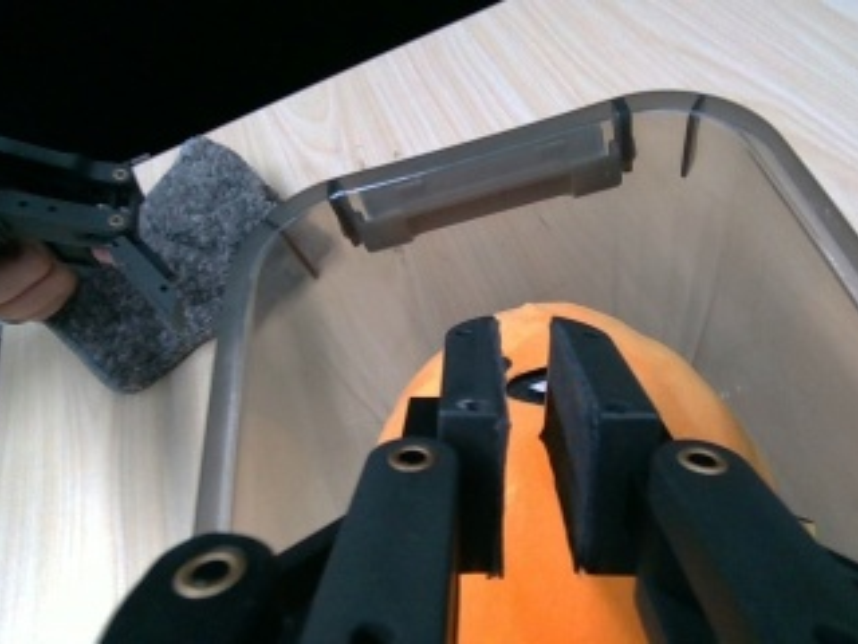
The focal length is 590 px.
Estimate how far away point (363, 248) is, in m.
0.203
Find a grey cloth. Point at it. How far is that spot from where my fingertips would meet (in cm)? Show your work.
Where the fingertips would meet: at (509, 356), depth ≈ 11.2 cm
Grey cloth: at (210, 202), depth ≈ 34.9 cm
Forward = object depth - fingertip depth = 34.9 - 11.2 = 23.7 cm
Right of the fingertips ≈ -16.1 cm
Down from the fingertips ≈ -7.8 cm
Straight-line distance = sqrt(forward^2 + right^2 + down^2) = sqrt(23.7^2 + (-16.1)^2 + (-7.8)^2) = 29.7 cm
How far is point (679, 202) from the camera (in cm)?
19.3
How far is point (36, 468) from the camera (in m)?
0.317
